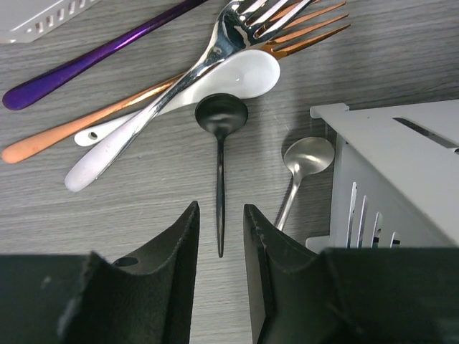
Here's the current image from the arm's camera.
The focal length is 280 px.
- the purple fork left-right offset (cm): 11 left
